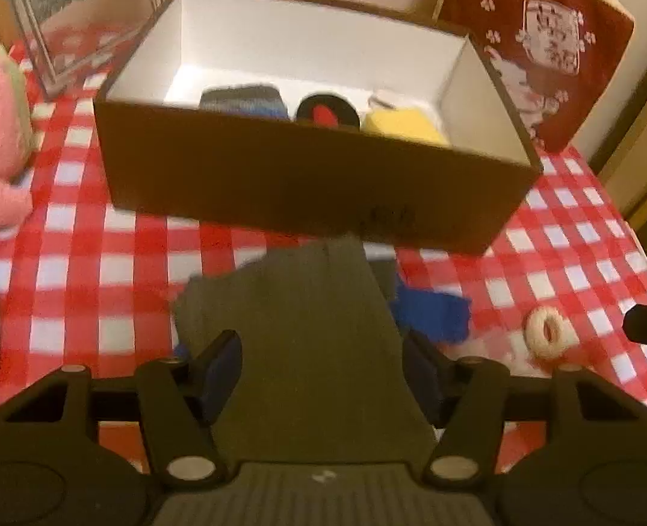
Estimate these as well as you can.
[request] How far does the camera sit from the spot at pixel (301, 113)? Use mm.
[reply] About 469 mm
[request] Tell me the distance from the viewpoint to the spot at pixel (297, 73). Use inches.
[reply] About 20.4 in
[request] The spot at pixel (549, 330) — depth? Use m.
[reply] About 0.380 m
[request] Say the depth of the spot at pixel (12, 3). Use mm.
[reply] About 328 mm
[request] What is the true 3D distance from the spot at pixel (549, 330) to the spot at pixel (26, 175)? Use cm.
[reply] About 51.9 cm
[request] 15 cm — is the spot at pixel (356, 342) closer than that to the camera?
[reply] No
